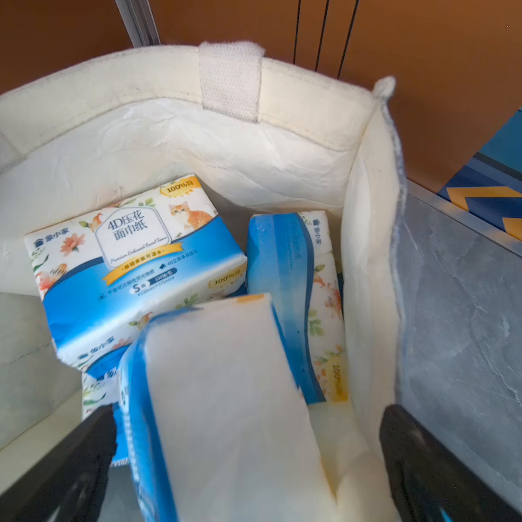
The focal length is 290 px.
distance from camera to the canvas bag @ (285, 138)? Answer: 184 mm.
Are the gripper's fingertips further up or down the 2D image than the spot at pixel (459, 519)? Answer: Up.
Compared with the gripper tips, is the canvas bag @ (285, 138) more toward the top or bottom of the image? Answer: Top.
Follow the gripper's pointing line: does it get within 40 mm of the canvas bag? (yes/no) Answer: No.
